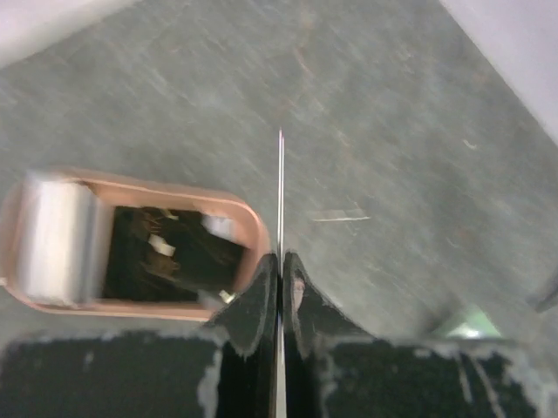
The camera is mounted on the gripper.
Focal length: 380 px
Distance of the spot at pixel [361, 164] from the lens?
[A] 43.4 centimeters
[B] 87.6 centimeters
[A]
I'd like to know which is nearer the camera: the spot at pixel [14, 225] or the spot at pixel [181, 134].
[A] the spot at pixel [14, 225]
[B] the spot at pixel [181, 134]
[A]
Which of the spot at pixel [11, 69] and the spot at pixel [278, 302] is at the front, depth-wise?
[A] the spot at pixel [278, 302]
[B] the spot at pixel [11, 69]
[A]
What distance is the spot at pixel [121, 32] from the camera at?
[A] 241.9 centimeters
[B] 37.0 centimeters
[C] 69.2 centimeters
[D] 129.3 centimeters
[B]
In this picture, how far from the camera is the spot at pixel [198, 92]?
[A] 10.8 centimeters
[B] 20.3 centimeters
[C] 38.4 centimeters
[C]
